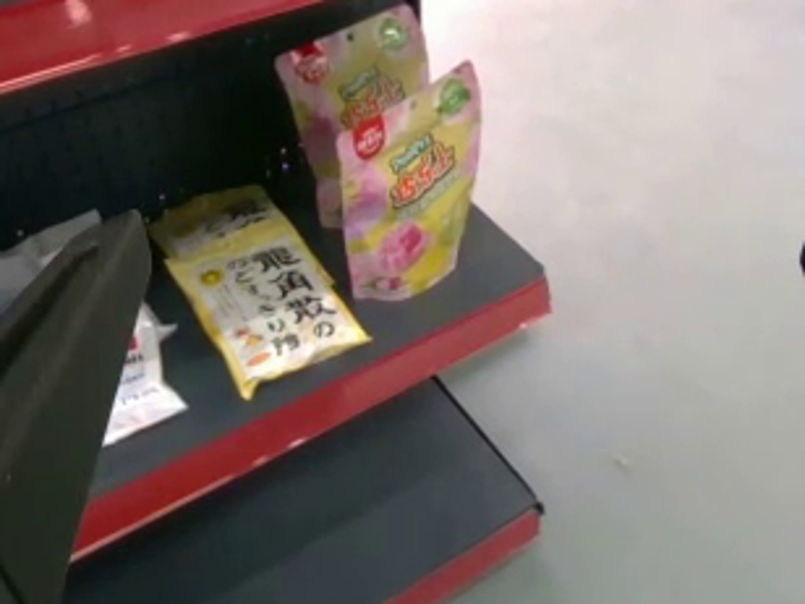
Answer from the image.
1. Wider than 9 inches? I mean the snack packets. (yes/no)
no
2. Where along the depth axis is the snack packets, counting from the camera in inches?
32.9 inches
